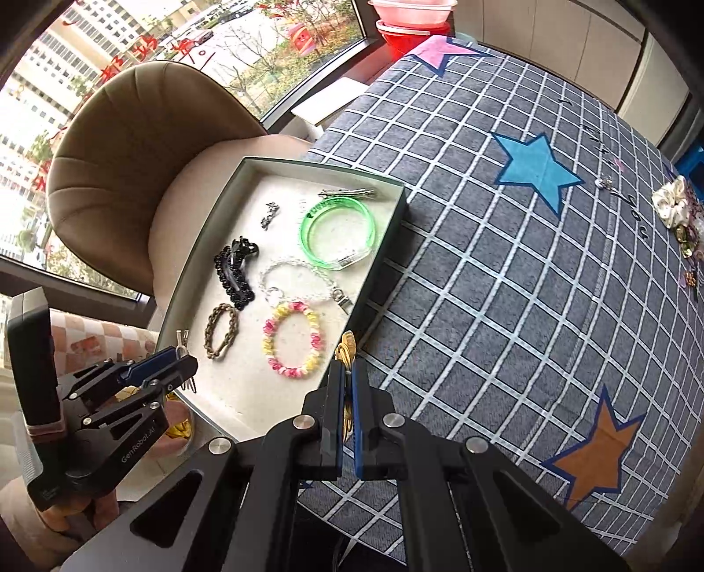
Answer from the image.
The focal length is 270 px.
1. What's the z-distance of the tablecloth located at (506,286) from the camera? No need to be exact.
22 cm
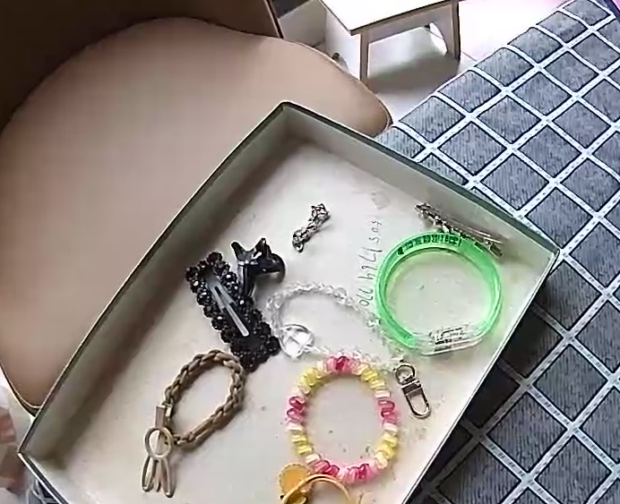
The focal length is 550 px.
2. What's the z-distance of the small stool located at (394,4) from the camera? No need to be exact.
99 cm
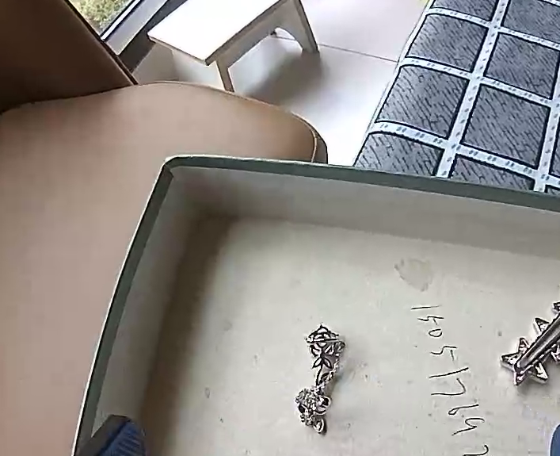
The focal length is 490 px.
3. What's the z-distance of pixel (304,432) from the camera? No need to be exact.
15 cm
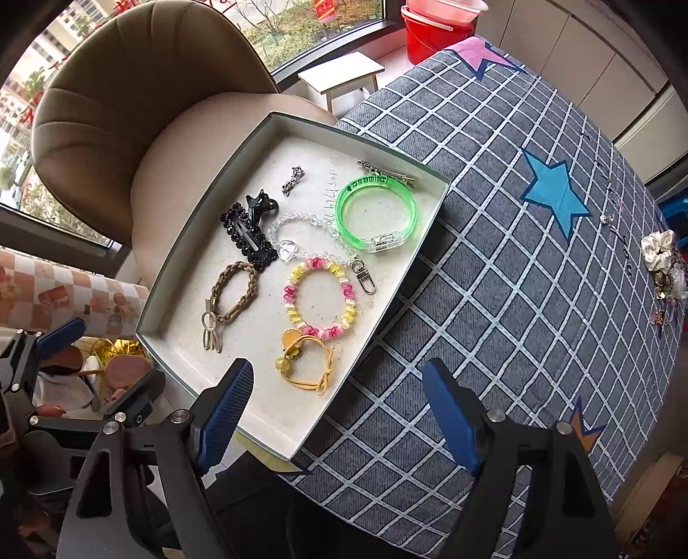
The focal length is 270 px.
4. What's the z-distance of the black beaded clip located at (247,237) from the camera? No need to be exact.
25 cm
